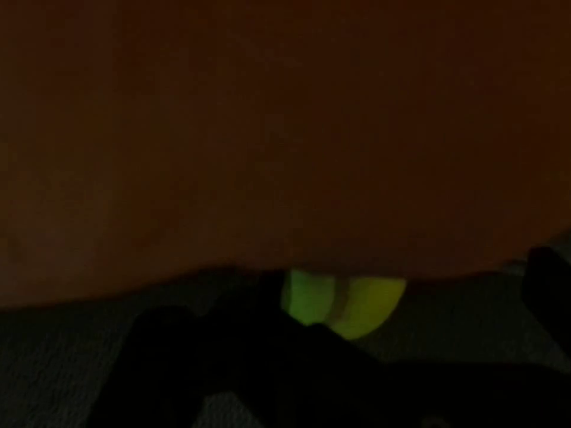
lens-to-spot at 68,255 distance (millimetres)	77
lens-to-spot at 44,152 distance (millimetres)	55
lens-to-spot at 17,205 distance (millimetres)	64
